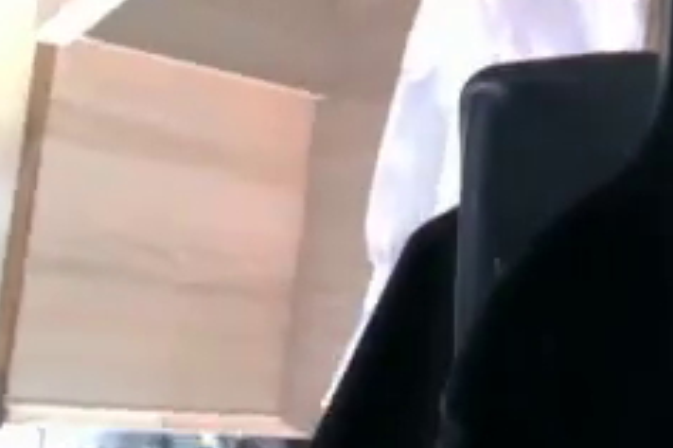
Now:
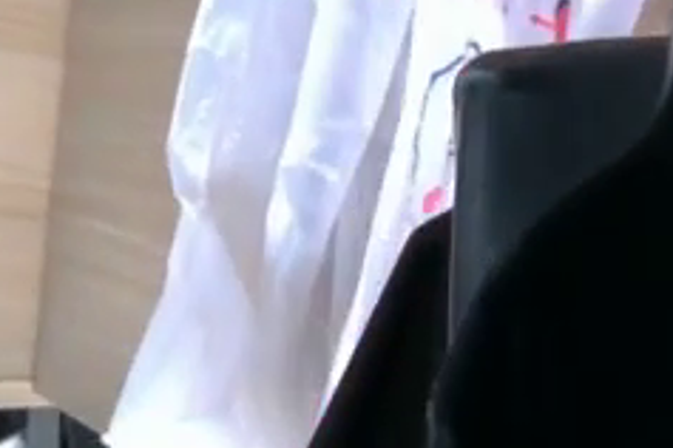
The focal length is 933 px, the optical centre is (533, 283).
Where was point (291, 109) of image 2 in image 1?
[438, 195]
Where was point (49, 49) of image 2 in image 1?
[297, 184]
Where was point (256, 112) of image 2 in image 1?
[419, 200]
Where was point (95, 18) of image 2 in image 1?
[326, 161]
